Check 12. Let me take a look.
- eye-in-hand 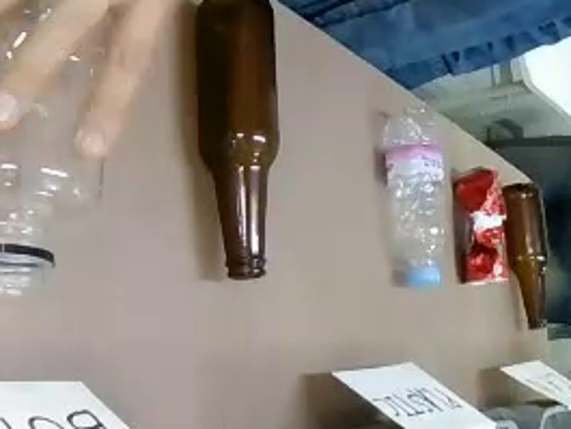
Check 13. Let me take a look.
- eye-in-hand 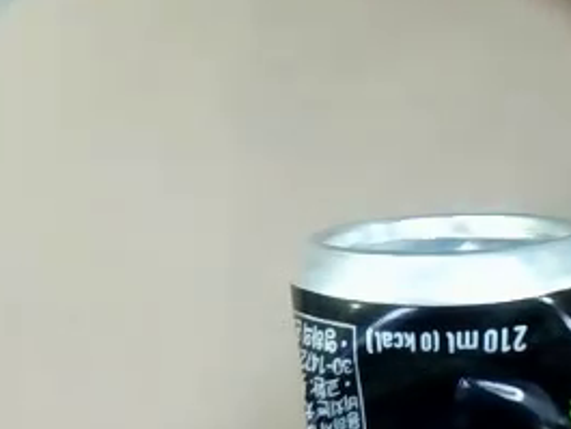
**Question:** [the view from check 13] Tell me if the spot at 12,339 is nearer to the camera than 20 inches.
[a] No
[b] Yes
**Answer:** [b]

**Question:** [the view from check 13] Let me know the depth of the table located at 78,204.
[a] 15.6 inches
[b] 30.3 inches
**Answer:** [a]

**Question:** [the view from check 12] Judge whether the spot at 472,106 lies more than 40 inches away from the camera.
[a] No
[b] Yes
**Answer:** [b]

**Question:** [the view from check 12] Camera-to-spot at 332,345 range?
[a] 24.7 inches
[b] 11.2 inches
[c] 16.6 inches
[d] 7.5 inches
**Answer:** [a]

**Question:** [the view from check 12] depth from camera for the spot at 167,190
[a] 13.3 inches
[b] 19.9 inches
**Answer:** [b]

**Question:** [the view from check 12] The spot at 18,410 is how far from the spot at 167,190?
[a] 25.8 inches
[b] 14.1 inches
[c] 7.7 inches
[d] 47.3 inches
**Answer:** [c]

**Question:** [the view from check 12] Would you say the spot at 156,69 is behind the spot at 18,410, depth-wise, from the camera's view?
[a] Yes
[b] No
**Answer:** [a]

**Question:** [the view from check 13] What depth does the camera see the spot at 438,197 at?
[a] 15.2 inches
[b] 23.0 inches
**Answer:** [a]

